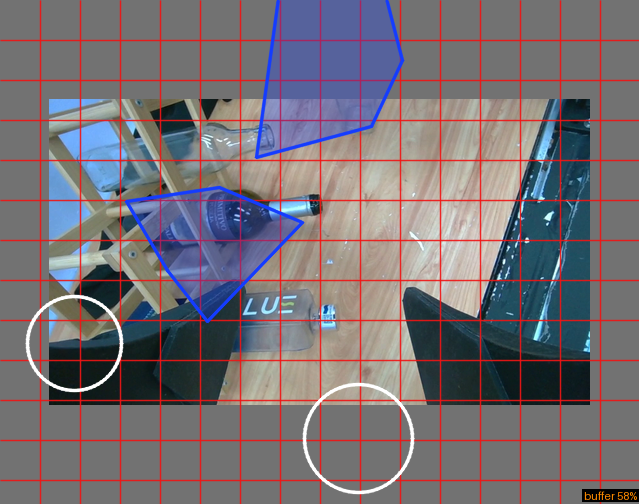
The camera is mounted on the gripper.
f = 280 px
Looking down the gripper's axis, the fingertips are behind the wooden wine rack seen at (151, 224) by 11.8 cm.
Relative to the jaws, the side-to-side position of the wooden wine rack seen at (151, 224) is 17.9 cm to the left.
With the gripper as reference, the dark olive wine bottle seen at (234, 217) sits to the left.
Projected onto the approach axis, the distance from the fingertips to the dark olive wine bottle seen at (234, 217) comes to 19.0 cm.
